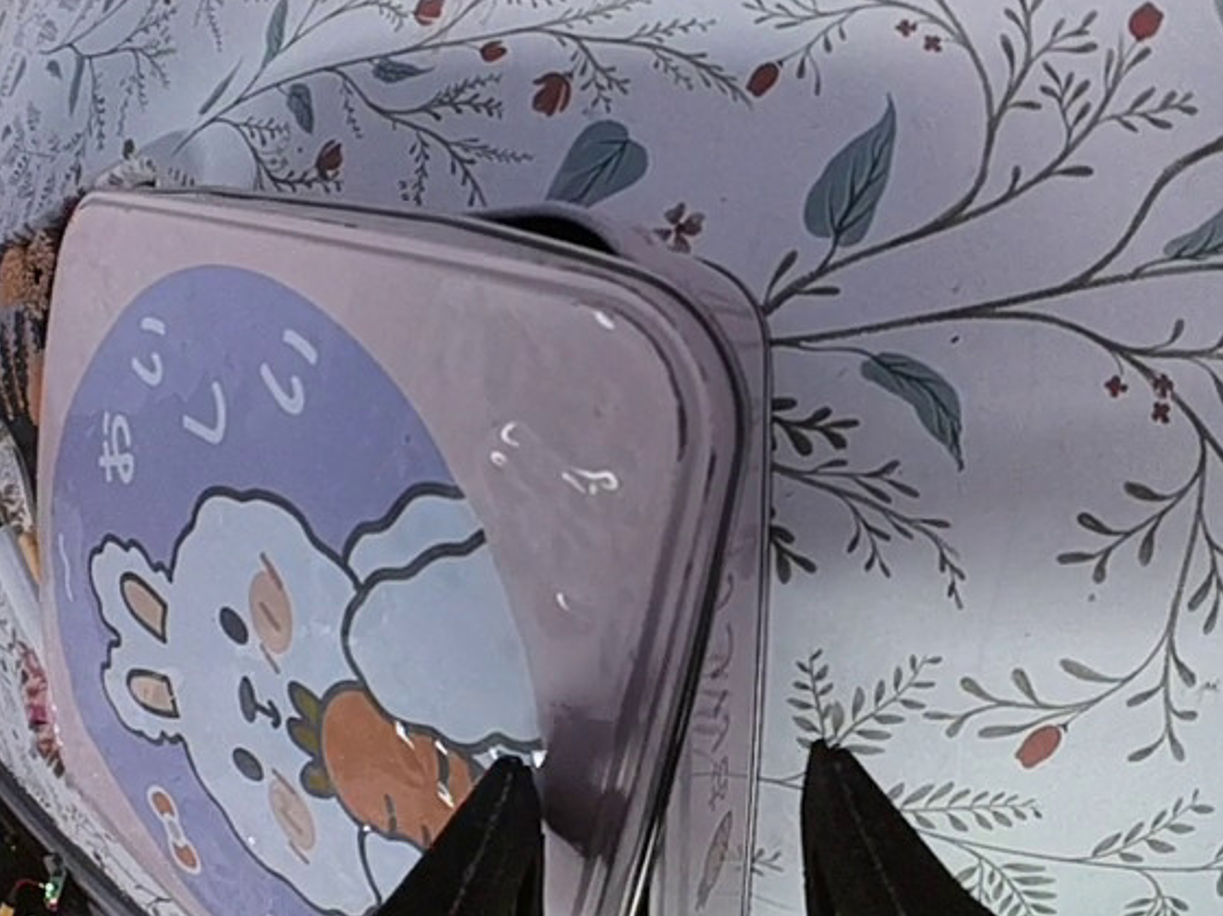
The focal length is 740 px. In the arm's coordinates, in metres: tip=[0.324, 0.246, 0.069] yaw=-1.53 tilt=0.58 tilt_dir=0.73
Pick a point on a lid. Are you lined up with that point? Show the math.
Lid: pixel (389, 480)
Going straight down, the gripper lands at: (671, 785)
Offset right in the picture ≈ -0.043 m
Offset up in the picture ≈ 0.042 m
Picture right, in the arm's axes = (cos(yaw), sin(yaw)) = (cos(-1.53), sin(-1.53)) = (0.041, -0.999)
Picture up, in the arm's axes = (-sin(yaw), cos(yaw)) = (0.999, 0.041)
Move = offset right * picture right + offset up * picture up = -0.043 * (0.041, -0.999) + 0.042 * (0.999, 0.041) = (0.040, 0.045) m
Goal = tip + move = (0.324, 0.246) + (0.040, 0.045) = (0.364, 0.291) m
Length of the move = sqrt(0.040^2 + 0.045^2) = 0.060 m
Lined up (within 0.02 m)? 0.060 >= 0.02, so no
